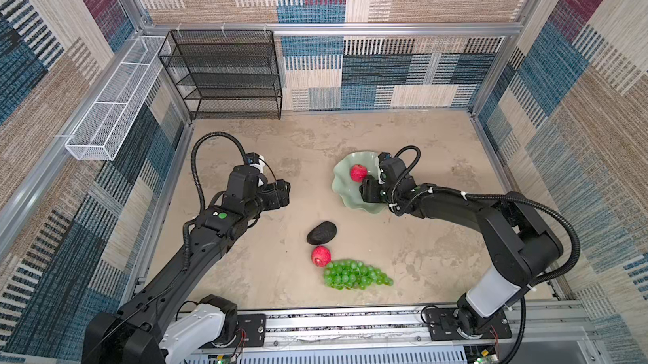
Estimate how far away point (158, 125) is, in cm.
105.9
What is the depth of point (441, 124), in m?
1.19
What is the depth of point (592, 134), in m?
0.73
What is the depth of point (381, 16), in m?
0.96
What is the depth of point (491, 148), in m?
1.17
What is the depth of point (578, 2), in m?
0.76
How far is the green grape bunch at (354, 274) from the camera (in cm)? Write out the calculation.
Real span ≈ 17.1 cm
Edge pixels: (323, 274), (385, 274)
Span in the image = 385 - 323 = 62 px
Focal length ≈ 300 px
Depth = focal length × real span / span in the image = 300 × 17.1 / 62 = 82.7 cm
